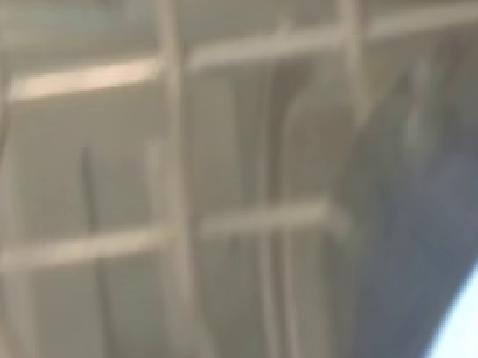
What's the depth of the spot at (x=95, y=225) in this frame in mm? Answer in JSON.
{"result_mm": 277}
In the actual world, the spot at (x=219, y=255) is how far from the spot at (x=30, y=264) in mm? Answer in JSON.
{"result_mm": 51}
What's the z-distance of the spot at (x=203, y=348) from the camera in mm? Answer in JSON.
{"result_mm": 283}
